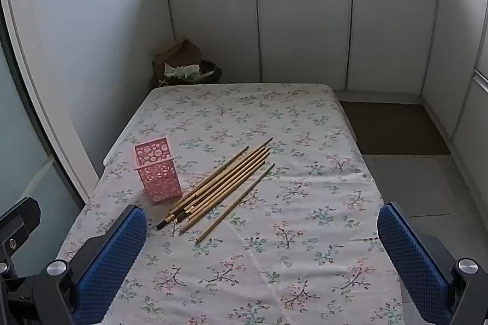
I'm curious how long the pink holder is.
117 mm end to end.
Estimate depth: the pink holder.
506 mm or so.
